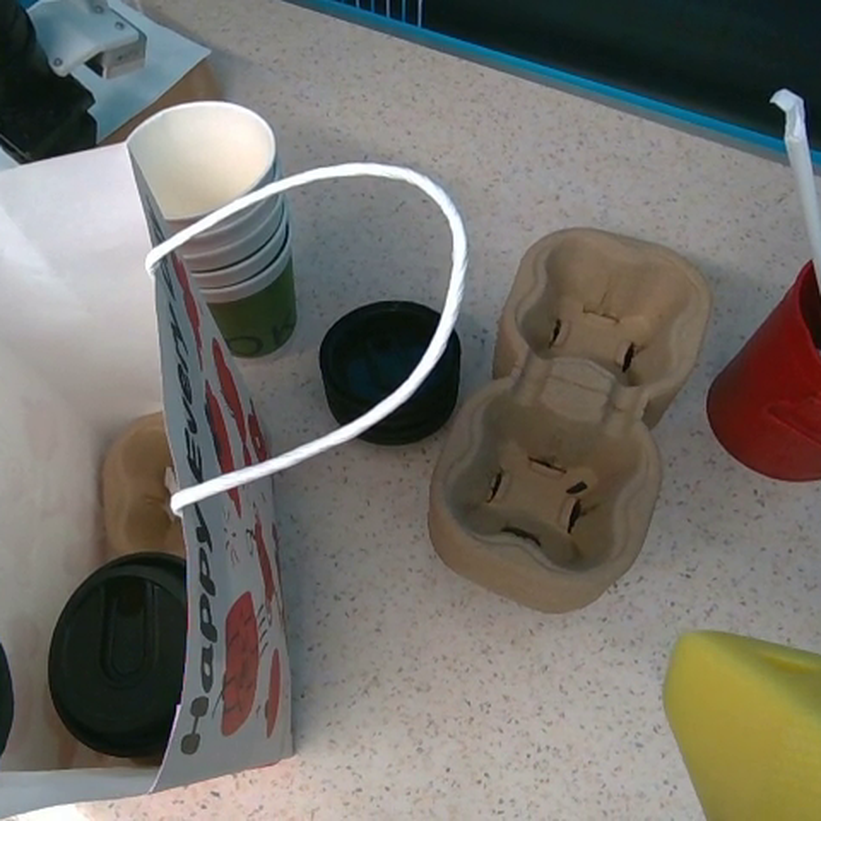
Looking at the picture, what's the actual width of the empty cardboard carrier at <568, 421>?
From the image, the width of the empty cardboard carrier at <568, 421> is estimated at 9.3cm.
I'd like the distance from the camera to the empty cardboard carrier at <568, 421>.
By my estimate, the empty cardboard carrier at <568, 421> is 35.3cm from the camera.
